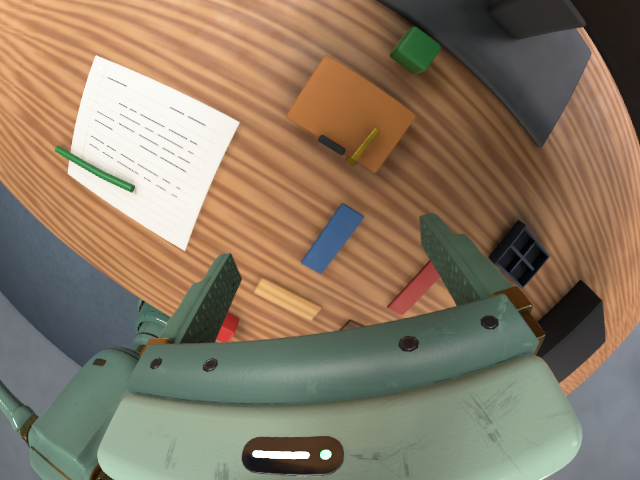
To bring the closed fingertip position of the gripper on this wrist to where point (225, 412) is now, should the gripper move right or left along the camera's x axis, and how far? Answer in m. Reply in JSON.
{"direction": "left", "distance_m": 0.023}

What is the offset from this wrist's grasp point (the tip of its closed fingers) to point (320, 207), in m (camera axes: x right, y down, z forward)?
(-0.002, -0.053, 0.236)

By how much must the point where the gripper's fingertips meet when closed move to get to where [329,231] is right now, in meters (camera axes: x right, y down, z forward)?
(0.011, -0.018, 0.244)

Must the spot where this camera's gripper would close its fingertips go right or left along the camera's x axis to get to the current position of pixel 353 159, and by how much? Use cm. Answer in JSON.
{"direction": "right", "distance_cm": 3.6}

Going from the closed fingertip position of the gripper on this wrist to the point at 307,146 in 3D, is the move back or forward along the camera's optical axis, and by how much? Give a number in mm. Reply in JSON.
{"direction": "forward", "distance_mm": 196}

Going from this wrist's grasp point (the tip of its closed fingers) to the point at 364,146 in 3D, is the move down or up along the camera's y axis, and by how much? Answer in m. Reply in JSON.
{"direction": "up", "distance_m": 0.114}

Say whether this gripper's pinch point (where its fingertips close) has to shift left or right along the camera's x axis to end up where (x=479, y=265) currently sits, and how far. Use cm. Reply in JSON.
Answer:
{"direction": "right", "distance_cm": 5.8}

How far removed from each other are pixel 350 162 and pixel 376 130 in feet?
0.160

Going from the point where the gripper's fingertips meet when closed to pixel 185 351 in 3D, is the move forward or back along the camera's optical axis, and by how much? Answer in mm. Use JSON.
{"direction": "back", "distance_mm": 85}

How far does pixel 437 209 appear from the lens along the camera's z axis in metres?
0.384

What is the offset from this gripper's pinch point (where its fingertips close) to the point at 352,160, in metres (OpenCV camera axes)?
(0.035, -0.098, 0.149)

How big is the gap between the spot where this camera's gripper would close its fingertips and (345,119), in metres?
0.207

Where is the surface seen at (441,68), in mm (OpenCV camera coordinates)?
(167, -235, 288)

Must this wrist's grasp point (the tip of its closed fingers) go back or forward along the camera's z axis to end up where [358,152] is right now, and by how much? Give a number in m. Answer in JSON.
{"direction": "forward", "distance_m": 0.145}

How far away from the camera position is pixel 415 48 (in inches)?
9.62

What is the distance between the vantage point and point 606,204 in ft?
1.159

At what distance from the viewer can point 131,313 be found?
5.189ft

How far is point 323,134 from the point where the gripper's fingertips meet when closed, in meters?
0.201
